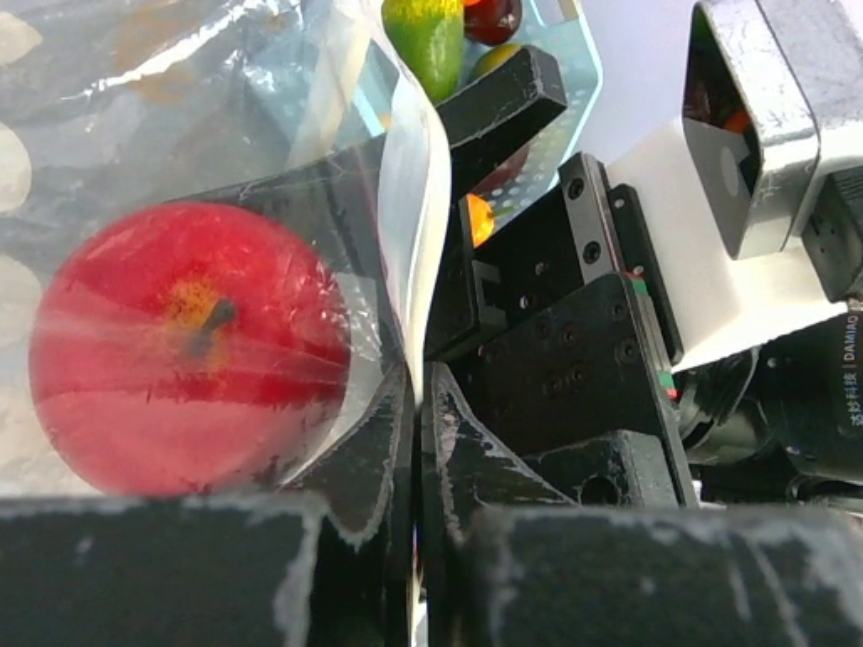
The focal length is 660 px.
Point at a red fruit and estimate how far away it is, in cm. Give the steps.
Pixel: (494, 19)
Edge pixels: (481, 0), (510, 37)
Apparent size = √((510 - 481)² + (37 - 0)²) = 47 px
Real size ≈ 3.8 cm
Depth = focal length × real size / apparent size = 660 × 3.8 / 47 = 53.4 cm
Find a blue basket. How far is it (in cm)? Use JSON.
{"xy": [564, 39], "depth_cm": 56.9}
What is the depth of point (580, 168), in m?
0.175
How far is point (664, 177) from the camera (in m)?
0.161
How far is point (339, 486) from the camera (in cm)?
8.0
